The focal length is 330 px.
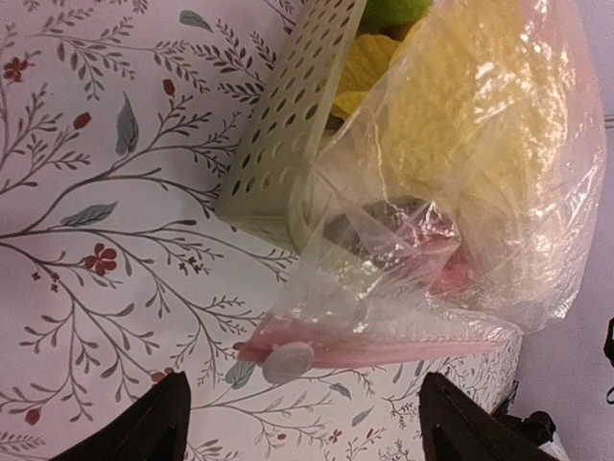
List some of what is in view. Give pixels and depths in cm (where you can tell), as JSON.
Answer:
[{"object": "green apple", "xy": [394, 10]}, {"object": "basket", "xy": [289, 124], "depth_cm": 13.8}, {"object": "bag", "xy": [480, 174]}]

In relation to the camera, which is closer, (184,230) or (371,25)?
(184,230)

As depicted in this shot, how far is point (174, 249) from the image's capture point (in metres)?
0.16

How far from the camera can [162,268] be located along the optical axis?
15.9 cm

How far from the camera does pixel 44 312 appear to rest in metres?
0.12

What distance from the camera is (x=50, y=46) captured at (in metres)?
0.11

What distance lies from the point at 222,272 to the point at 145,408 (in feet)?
0.38

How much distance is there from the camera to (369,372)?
0.27m

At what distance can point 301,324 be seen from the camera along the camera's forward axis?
8.6 cm

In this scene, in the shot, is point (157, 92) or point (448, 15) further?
point (157, 92)

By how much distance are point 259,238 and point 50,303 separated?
122 mm

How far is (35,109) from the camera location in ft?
0.37

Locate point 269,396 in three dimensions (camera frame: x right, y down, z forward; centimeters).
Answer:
(-2.4, 11.5, 20.1)

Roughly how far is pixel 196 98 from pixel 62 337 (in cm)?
14.5

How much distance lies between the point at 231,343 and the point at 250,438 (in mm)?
76

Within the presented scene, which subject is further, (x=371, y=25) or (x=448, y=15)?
(x=371, y=25)

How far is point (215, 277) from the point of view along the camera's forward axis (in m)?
0.18

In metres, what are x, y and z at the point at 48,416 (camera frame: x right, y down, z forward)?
(-0.131, 0.098, 0.112)
